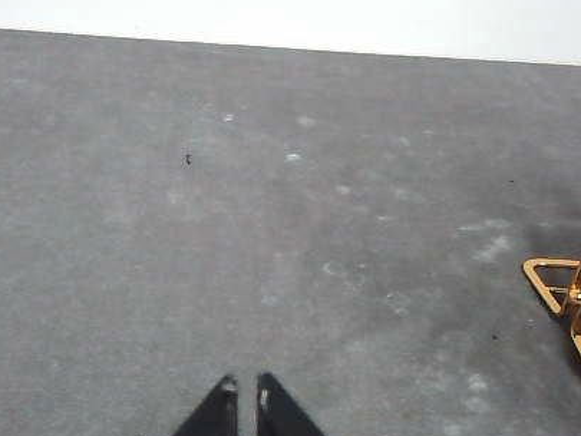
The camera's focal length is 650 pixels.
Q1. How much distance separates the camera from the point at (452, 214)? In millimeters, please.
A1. 437 mm

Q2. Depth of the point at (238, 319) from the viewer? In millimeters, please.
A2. 322 mm

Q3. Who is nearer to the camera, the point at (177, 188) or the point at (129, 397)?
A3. the point at (129, 397)

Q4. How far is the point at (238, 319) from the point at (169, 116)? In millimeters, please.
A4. 261 mm

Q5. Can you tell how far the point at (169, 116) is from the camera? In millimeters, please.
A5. 533 mm

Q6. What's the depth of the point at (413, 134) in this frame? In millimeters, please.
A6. 548 mm

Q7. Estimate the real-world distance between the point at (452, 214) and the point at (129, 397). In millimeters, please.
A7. 254 mm

